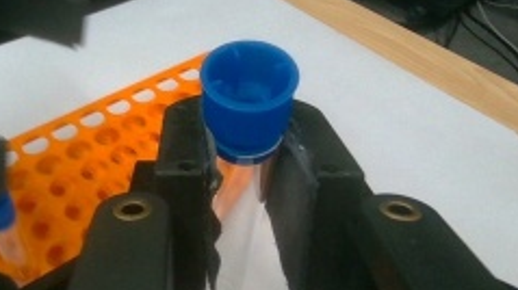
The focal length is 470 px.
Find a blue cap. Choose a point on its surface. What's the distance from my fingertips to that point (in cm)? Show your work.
Where the fingertips would meet: at (229, 139), depth ≈ 11.2 cm
Blue cap: at (248, 74), depth ≈ 7.1 cm
Forward = object depth − fingertip depth = 7.1 − 11.2 = -4.1 cm
Right of the fingertips ≈ 0.0 cm
Down from the fingertips ≈ -1.2 cm
Distance = √(forward² + right² + down²) = √((-4.1)² + 0.0² + (-1.2)²) = 4.3 cm
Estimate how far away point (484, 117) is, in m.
0.416
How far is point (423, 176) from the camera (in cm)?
36.8
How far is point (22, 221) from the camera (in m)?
0.284
